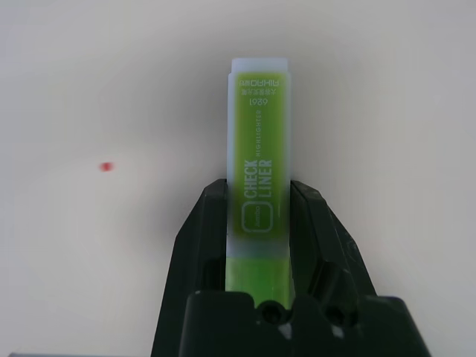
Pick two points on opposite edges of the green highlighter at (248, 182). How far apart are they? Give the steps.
Actual span: about 2.3 cm
Edge pixels: (227, 182), (288, 182)
Span in pixels = 288 - 227 = 61 px
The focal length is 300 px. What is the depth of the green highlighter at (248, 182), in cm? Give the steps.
Distance = focal length * actual span / span in pixels = 300 * 2.3 / 61 = 11.3 cm
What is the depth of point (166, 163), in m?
0.13
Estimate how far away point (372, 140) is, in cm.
11.9
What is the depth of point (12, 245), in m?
0.13
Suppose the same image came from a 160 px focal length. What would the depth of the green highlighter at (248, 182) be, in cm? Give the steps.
Distance = focal length * actual span / span in pixels = 160 * 2.3 / 61 = 6.0 cm
